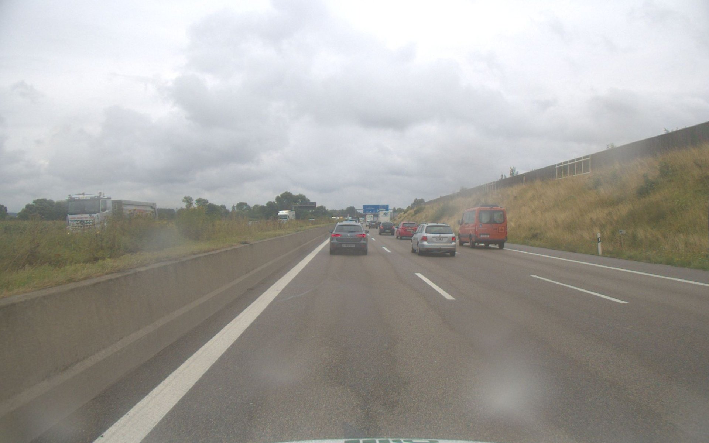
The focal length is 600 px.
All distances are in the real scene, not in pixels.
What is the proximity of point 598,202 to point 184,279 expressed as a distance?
45866 mm

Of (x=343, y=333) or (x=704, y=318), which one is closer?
(x=343, y=333)

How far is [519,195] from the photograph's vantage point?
258 feet

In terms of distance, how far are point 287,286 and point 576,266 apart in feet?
40.0

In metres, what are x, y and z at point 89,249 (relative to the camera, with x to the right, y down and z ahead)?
(-4.25, 0.48, 9.35)

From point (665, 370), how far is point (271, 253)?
41.6 feet

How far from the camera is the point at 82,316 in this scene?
5.04 m

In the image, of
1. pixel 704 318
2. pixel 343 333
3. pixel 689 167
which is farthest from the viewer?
pixel 689 167

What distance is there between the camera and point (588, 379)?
592 centimetres

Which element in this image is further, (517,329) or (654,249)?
(654,249)

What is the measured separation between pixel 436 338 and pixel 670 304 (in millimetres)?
6397

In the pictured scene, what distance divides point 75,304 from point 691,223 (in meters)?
33.2

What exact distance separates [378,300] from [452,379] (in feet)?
19.4

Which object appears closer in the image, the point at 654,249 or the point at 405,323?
the point at 405,323

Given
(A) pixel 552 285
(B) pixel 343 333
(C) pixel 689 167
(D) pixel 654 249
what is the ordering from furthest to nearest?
(C) pixel 689 167, (D) pixel 654 249, (A) pixel 552 285, (B) pixel 343 333

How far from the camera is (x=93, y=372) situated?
16.6ft

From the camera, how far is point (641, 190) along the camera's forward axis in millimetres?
42137

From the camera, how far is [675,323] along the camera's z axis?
9.31 metres

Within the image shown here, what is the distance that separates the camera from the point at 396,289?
44.3 ft

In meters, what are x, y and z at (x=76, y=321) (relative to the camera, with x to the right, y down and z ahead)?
(-2.34, 0.82, 4.93)

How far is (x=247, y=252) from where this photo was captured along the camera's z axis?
44.4ft

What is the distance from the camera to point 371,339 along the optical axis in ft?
25.7

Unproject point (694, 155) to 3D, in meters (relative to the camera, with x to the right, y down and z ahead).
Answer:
(22.47, -3.99, 40.09)
